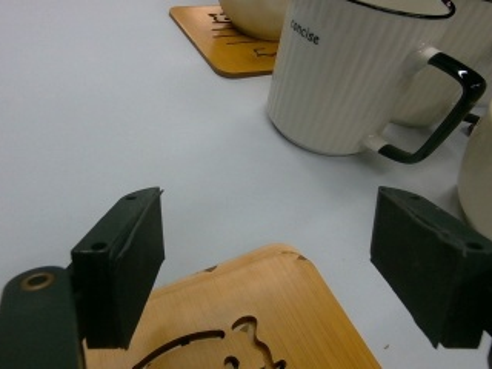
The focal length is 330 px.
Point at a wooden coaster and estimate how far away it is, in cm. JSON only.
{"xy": [240, 56], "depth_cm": 29.8}
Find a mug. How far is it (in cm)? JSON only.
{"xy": [355, 49], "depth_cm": 17.1}
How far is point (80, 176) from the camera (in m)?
0.184
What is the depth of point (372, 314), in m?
0.156
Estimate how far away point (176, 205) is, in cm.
18.1
